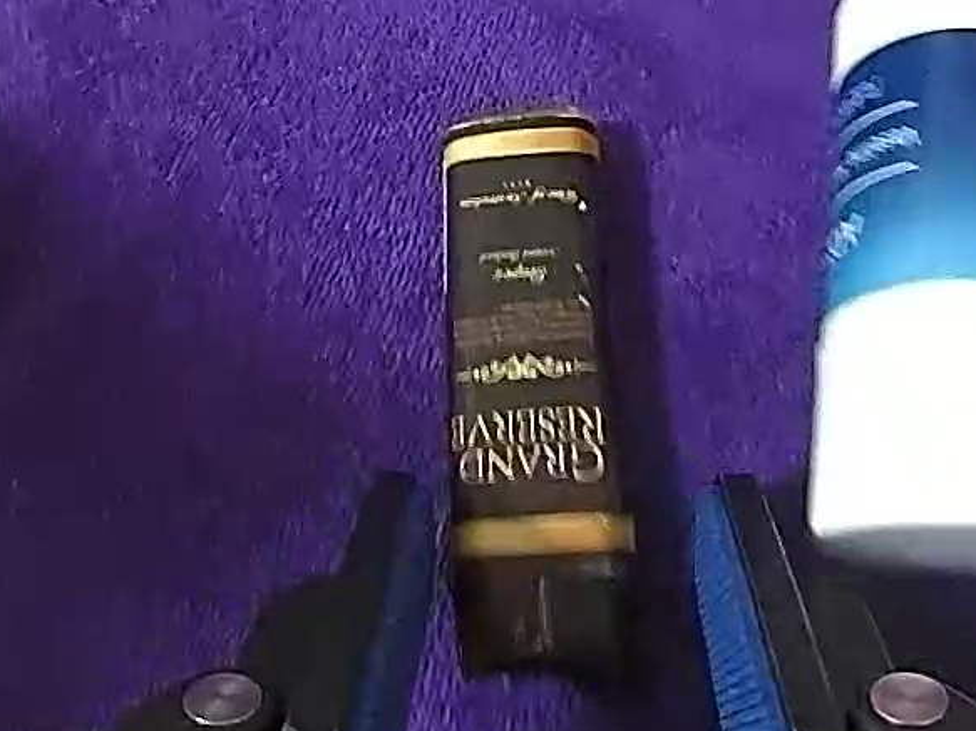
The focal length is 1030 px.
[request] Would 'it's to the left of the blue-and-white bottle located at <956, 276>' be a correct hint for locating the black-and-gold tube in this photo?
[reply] yes
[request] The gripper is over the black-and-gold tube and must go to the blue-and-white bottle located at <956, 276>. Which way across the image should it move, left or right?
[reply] right
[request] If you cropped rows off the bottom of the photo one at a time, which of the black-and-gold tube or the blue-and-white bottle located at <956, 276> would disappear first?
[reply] the black-and-gold tube
